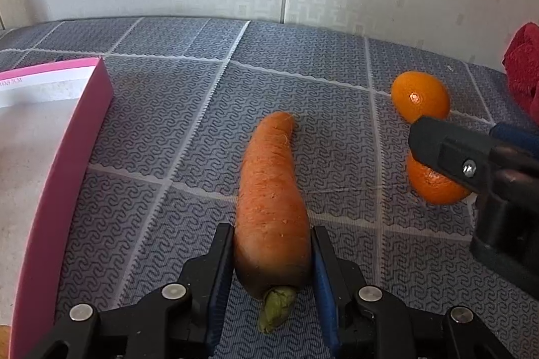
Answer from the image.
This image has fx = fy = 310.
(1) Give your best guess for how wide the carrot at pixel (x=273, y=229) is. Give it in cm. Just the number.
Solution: 2.7
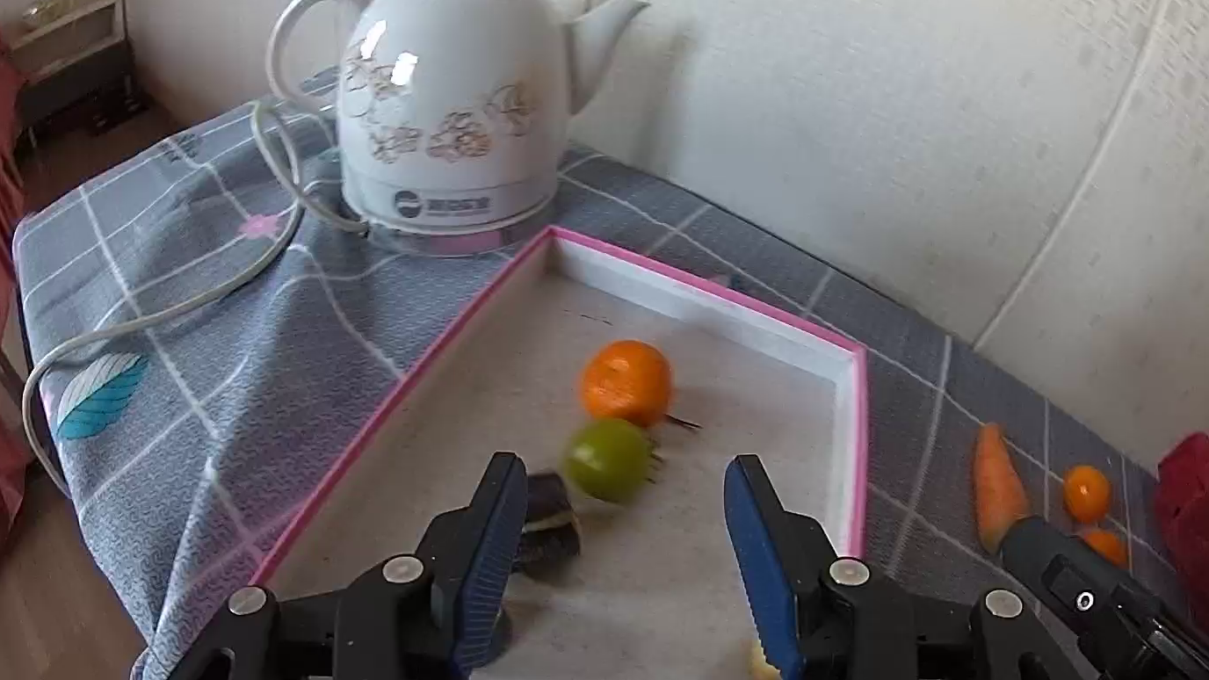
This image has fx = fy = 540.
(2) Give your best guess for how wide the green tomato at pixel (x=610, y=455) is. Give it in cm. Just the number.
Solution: 3.2
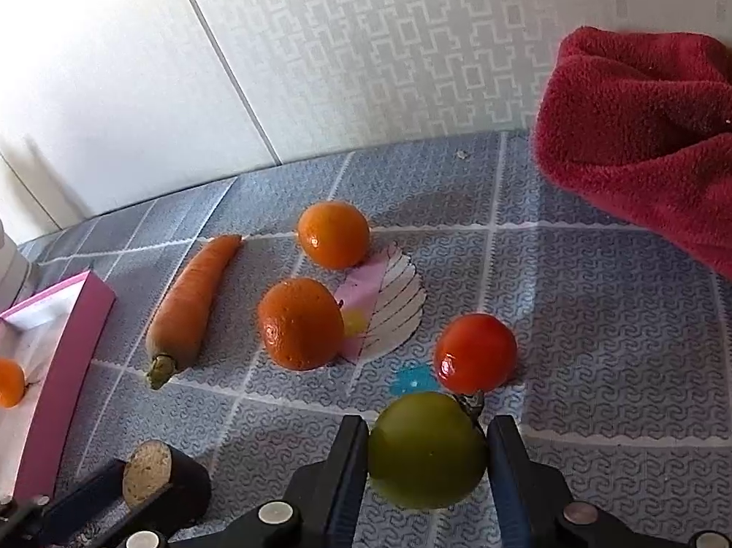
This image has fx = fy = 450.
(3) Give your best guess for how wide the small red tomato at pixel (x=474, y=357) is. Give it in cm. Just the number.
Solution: 2.9
